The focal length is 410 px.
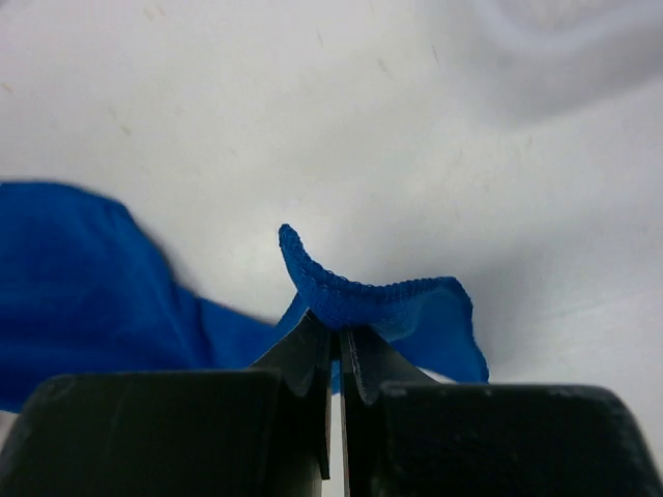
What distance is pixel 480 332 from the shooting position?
1.057 feet

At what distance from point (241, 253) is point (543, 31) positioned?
305 millimetres

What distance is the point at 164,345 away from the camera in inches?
16.44

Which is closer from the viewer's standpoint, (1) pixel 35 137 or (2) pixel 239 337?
(2) pixel 239 337

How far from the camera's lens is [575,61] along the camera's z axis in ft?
0.933

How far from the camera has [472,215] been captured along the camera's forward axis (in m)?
0.317

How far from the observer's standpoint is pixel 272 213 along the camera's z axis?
1.233 ft

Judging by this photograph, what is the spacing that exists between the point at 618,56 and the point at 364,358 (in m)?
0.309

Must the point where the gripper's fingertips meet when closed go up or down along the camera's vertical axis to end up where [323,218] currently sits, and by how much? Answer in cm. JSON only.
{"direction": "up", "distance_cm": 5.0}

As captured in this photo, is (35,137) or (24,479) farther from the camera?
(35,137)

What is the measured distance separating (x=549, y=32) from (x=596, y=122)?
0.239 feet

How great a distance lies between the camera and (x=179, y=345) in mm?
410

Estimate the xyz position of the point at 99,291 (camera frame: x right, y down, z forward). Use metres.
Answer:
(-0.263, 0.040, 0.442)

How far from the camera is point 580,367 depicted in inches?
11.79

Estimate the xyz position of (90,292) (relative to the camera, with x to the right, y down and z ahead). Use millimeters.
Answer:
(-275, 41, 446)

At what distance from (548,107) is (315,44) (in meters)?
0.196

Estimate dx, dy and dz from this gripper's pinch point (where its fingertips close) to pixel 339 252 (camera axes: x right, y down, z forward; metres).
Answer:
(0.001, -0.020, 0.207)

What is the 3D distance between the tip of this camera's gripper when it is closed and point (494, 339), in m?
0.215

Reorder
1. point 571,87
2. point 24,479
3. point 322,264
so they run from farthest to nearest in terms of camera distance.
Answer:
1. point 322,264
2. point 571,87
3. point 24,479

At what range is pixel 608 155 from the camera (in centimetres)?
28.3

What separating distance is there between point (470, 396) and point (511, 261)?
0.302 m

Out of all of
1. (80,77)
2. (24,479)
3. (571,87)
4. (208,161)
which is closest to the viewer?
(24,479)

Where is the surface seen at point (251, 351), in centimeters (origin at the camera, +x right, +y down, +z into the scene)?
(-8.4, 9.2, 38.7)

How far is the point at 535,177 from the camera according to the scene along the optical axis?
0.299 m

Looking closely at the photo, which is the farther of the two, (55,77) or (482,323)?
(55,77)

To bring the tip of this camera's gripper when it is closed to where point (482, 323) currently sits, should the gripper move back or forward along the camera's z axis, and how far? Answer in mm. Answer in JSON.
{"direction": "forward", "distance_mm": 172}

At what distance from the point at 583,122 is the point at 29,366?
591 millimetres
